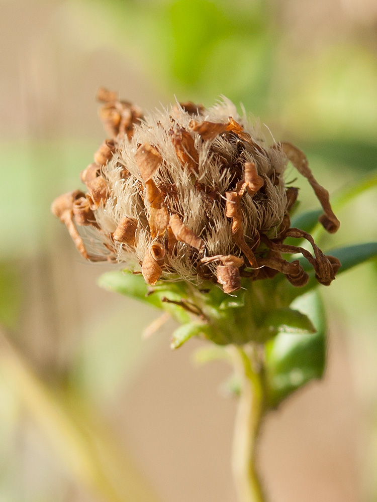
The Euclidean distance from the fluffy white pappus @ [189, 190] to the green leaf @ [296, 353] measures 1.9 cm.
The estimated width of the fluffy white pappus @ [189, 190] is 1.2 cm.
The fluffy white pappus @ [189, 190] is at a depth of 4.7 cm.
